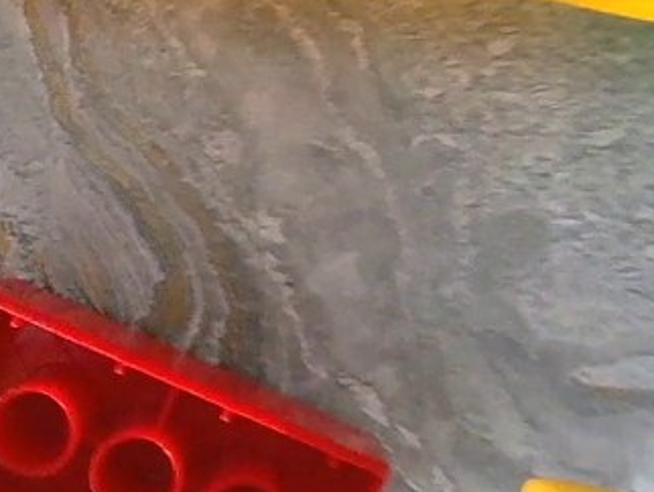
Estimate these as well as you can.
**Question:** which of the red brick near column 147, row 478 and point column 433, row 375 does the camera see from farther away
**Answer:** point column 433, row 375

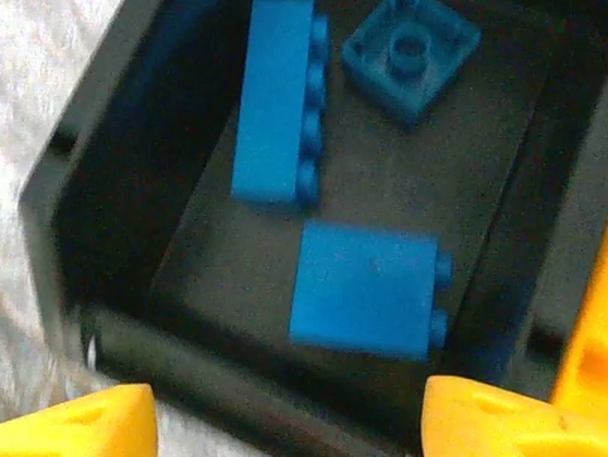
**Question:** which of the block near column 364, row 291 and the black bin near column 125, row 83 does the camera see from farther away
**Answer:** block

